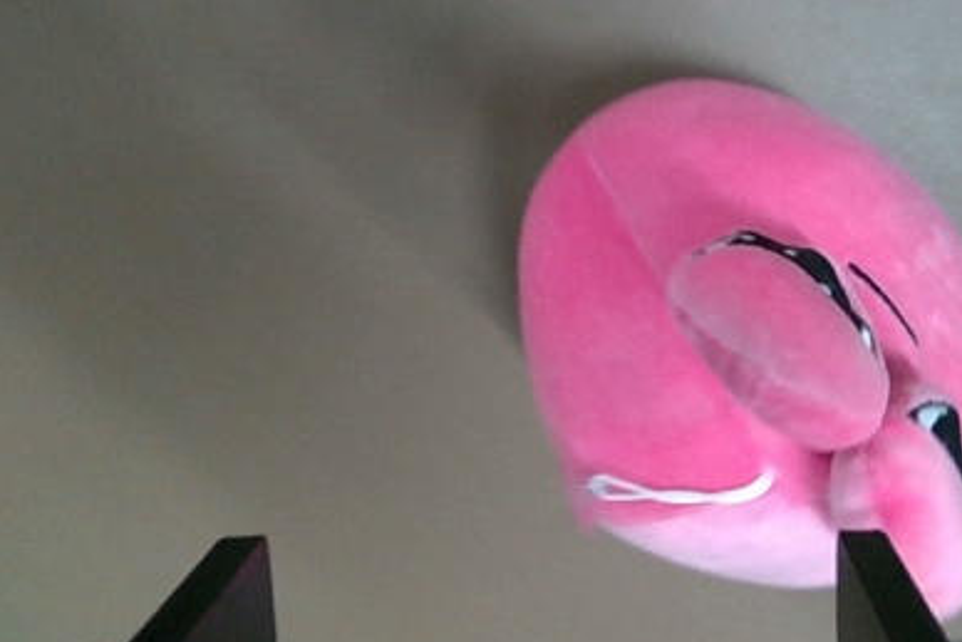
The axial distance from the jaws to the hot-pink plush toy is 5.4cm.
The sideways and vertical offset from the gripper's axis to the hot-pink plush toy is 4.1cm right and 3.0cm up.
